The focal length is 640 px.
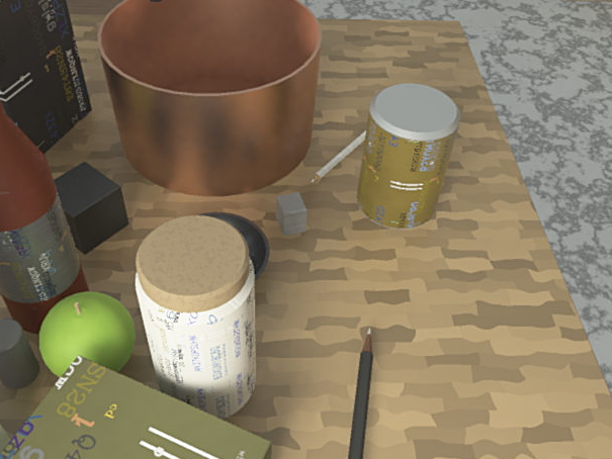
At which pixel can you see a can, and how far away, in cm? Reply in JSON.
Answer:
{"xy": [406, 155], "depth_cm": 51.2}

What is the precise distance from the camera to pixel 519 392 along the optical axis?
47.4 centimetres

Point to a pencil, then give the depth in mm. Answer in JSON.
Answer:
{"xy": [339, 157], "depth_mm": 633}

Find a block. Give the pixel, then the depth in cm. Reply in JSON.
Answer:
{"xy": [291, 213], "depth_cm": 54.9}

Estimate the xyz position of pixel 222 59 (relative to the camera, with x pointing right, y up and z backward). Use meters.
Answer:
(-0.093, 0.188, -0.707)

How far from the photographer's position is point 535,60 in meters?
2.151

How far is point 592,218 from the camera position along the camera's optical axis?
5.418ft

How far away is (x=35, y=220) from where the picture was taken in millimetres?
411

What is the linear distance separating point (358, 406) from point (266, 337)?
9.1 centimetres

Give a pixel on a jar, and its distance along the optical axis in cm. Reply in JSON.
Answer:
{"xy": [199, 311], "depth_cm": 35.1}

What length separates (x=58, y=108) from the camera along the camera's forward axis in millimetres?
622

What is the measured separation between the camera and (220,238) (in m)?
0.371

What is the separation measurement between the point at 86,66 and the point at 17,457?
496mm

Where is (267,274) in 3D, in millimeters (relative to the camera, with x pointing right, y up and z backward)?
(-32, -37, -537)

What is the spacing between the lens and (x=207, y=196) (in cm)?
59.6

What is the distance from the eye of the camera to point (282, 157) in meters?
0.596

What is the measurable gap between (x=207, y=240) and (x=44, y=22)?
0.325 meters
